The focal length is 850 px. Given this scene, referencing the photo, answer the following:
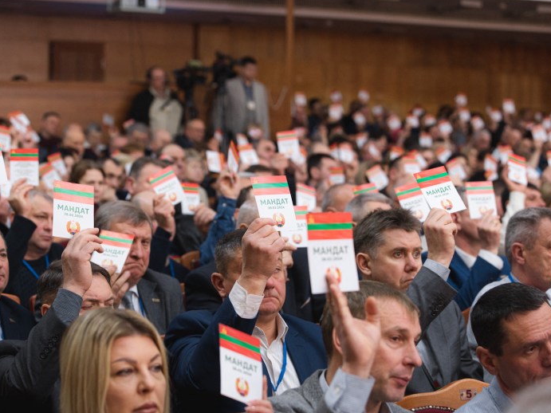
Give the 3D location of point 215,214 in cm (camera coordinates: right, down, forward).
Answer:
(-40, 5, 562)

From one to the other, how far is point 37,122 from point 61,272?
9262mm

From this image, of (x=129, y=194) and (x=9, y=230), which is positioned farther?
(x=129, y=194)

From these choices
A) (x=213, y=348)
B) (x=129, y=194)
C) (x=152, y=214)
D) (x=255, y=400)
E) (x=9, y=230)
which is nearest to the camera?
(x=255, y=400)

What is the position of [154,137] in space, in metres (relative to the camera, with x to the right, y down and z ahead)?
(-1.42, -0.81, 9.96)

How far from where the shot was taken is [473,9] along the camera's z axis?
1569 cm

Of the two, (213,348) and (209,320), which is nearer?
(213,348)

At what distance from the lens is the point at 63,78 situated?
14.7m

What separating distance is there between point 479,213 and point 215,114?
7894mm

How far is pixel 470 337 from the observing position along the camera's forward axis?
3936 mm

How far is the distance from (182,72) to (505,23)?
23.0ft

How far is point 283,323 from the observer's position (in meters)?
3.31

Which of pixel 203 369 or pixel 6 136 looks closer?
pixel 203 369

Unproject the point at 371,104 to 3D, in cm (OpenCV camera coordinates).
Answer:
(198, -209, 1741)

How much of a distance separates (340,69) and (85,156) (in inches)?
335

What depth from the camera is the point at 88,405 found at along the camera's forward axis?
7.42ft

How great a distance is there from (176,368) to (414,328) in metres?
0.98

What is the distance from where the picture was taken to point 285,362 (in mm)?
3249

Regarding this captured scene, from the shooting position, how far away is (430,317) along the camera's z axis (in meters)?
3.23

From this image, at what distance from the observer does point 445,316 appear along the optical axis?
383 cm

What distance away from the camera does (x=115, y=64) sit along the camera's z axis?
14.9m

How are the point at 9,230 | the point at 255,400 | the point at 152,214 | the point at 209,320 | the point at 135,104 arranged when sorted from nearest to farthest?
the point at 255,400, the point at 209,320, the point at 9,230, the point at 152,214, the point at 135,104

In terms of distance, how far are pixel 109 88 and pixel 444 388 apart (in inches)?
412
